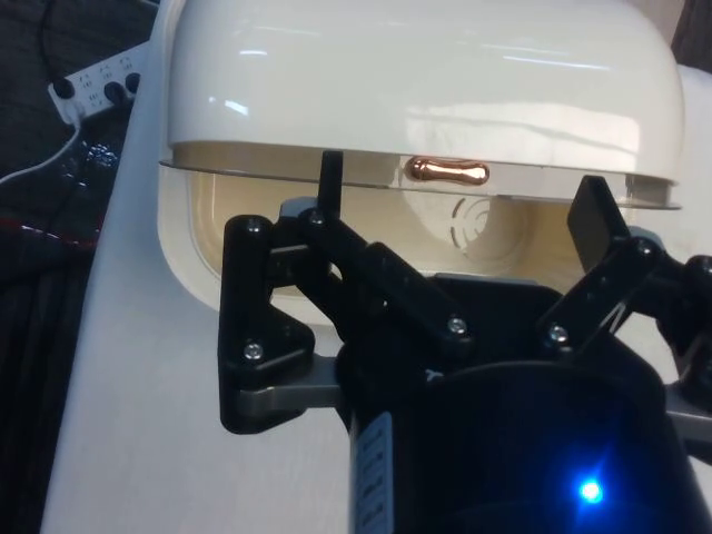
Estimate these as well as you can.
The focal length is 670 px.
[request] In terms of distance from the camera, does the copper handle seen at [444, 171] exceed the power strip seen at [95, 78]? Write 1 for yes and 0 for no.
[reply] 0
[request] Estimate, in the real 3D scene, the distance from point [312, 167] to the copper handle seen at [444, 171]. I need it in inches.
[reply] About 3 in.
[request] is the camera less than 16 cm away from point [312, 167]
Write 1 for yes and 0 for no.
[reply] 0
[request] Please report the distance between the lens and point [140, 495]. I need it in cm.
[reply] About 65 cm.
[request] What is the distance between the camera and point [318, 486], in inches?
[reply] About 26 in.
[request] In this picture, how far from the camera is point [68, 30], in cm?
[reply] About 132 cm.
